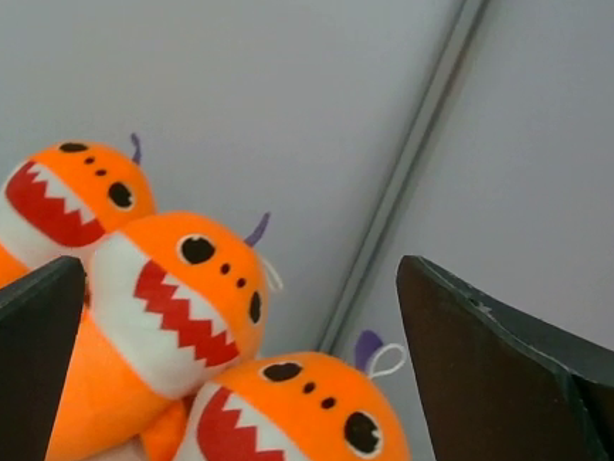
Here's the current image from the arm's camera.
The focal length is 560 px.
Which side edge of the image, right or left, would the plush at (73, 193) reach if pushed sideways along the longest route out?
right
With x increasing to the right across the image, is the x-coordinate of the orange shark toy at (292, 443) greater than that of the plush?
yes
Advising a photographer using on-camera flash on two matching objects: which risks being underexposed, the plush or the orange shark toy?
the plush
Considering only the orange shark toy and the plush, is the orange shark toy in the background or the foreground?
the foreground
